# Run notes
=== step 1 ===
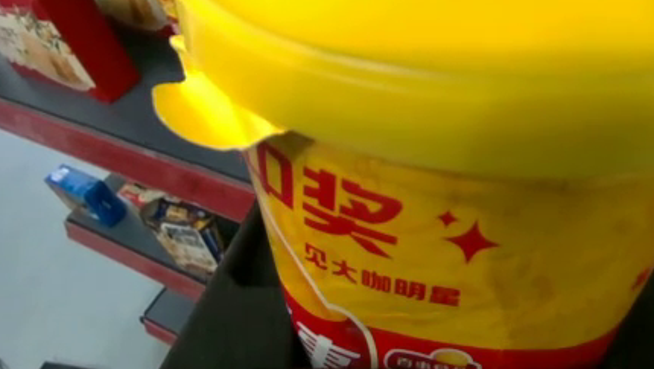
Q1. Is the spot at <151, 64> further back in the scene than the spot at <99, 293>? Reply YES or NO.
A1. NO.

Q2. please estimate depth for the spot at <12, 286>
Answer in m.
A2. 1.84 m.

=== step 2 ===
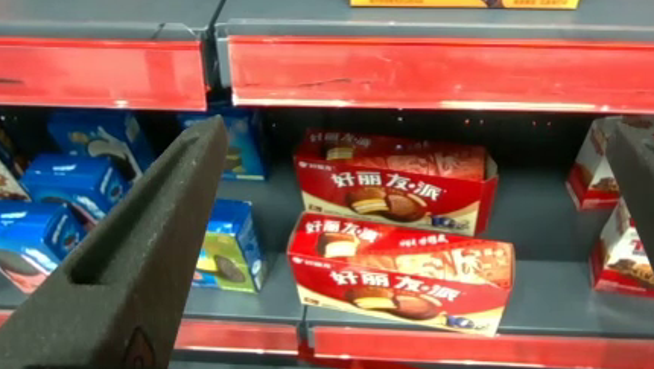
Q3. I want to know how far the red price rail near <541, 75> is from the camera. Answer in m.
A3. 0.27 m.

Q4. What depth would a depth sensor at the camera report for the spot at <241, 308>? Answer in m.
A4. 0.59 m.

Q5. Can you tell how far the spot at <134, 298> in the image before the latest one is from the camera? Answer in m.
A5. 1.70 m.

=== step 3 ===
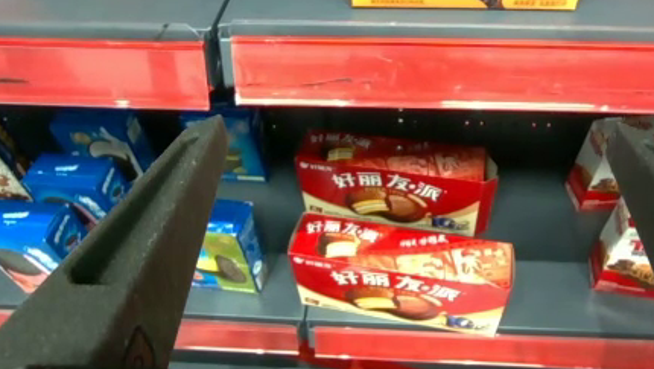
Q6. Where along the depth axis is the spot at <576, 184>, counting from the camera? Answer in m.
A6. 0.62 m.

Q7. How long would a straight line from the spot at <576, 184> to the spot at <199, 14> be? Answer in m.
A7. 0.53 m.

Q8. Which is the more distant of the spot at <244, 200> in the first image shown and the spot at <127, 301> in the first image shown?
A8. The spot at <127, 301> in the first image shown.

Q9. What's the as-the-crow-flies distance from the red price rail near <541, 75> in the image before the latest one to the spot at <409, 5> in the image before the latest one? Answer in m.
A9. 0.09 m.

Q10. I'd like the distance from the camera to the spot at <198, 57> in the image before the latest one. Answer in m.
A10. 0.28 m.

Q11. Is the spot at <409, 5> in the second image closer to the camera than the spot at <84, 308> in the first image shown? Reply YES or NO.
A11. YES.

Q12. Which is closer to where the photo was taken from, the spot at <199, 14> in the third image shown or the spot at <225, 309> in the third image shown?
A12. The spot at <199, 14> in the third image shown.

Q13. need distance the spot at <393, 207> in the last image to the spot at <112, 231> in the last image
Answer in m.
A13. 0.51 m.

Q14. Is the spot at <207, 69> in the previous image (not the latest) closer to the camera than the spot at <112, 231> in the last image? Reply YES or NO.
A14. NO.

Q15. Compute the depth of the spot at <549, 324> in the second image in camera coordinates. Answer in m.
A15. 0.53 m.

